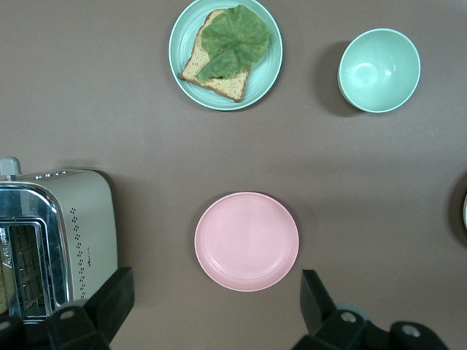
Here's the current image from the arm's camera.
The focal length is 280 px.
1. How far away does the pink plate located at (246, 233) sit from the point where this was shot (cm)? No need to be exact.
56
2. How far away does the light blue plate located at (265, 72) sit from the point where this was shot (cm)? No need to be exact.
51
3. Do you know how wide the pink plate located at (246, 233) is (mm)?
200
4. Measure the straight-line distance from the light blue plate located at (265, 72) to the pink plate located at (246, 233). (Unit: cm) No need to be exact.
30
